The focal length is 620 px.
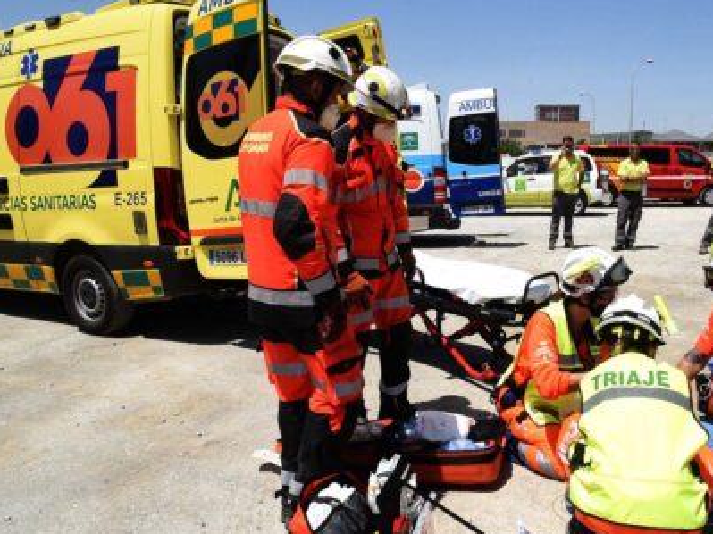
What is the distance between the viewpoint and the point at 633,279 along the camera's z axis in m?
7.77

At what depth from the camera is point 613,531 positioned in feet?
7.31

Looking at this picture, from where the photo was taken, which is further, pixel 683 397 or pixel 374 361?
pixel 374 361

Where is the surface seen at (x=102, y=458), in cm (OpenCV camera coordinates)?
(-150, 116, 395)

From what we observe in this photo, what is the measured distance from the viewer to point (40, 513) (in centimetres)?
337

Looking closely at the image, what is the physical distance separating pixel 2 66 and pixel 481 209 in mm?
8841

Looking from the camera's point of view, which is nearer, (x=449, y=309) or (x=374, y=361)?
(x=449, y=309)

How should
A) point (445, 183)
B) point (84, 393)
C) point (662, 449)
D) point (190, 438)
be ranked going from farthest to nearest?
point (445, 183)
point (84, 393)
point (190, 438)
point (662, 449)

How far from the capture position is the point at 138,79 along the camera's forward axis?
18.0ft

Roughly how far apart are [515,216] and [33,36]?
14.3 meters

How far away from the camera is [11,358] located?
611 centimetres

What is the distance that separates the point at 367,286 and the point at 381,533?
114 centimetres

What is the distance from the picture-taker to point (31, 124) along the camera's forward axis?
249 inches

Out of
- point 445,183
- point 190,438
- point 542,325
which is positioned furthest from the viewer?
point 445,183

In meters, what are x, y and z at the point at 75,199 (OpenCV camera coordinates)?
(-2.51, -0.61, 6.07)

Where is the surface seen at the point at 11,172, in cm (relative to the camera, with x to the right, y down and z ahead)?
(-330, -92, 657)

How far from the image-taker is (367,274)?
3670mm

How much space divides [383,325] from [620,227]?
7.96 meters

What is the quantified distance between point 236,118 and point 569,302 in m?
3.20

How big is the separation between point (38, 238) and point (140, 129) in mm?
1801

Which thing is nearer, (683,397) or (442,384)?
(683,397)

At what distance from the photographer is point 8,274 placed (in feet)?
22.6

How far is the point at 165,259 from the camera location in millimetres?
5559
